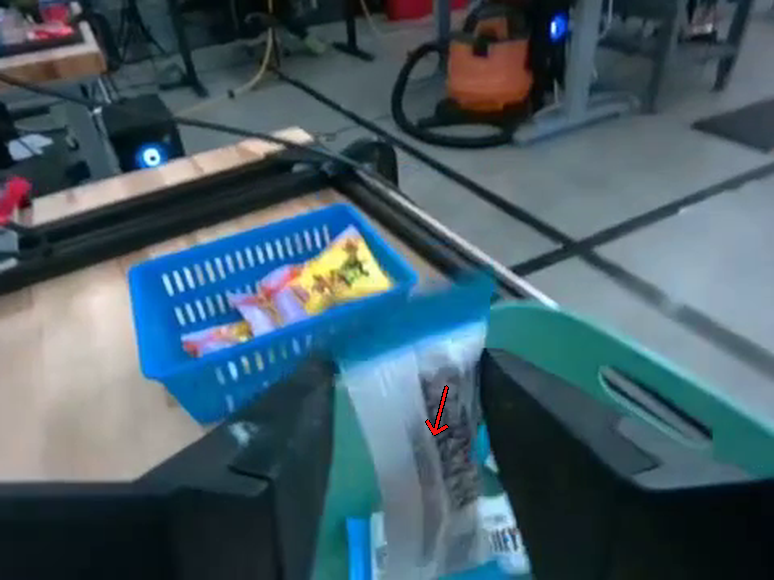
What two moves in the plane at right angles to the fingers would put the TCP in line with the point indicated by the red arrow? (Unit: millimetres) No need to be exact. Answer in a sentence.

To face the point indicated by the red arrow head-on, the hand should translate 3 mm right and 11 mm down.

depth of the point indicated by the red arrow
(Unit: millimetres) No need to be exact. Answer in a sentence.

Relative to the camera, the point indicated by the red arrow sits at a depth of 108 mm.

